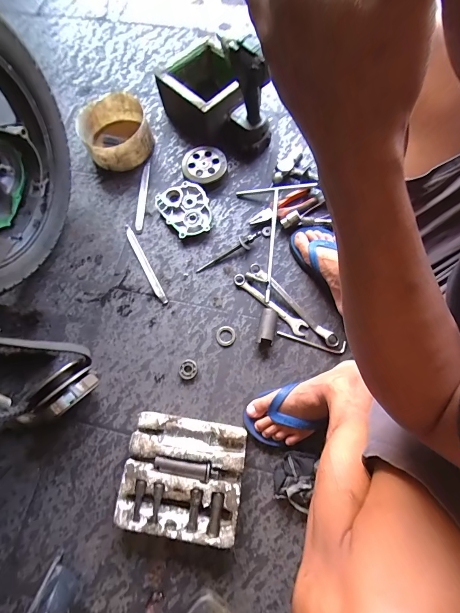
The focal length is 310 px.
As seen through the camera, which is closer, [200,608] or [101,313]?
[200,608]

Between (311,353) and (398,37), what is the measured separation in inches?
22.55

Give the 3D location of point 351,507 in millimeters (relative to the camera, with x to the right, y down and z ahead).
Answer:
(116, 192, 297)

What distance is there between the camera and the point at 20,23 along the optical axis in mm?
1184

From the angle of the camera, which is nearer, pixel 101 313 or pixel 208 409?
pixel 208 409

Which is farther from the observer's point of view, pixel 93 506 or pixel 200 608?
pixel 93 506

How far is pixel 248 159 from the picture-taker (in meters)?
0.788

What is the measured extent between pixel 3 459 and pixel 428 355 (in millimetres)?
766

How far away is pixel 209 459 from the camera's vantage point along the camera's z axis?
56.5 centimetres

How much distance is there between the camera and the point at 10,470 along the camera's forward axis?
2.010 ft

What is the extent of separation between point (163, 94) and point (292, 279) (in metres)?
0.575

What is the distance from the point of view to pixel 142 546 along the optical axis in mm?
574

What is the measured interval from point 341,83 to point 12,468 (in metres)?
0.797

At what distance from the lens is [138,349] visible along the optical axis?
0.679 meters

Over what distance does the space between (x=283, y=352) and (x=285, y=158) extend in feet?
1.607

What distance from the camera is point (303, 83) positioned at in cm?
17.5

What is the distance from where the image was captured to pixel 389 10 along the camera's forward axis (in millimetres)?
138

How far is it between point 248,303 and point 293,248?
166 millimetres

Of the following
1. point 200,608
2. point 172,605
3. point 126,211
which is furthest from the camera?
point 126,211

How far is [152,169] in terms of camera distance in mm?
806

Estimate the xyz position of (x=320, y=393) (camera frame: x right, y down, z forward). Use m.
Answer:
(0.159, 0.153, 0.545)

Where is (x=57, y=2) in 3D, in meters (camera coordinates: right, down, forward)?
(-0.609, -1.076, 1.085)

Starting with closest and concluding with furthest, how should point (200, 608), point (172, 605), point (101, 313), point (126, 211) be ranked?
point (200, 608) → point (172, 605) → point (101, 313) → point (126, 211)
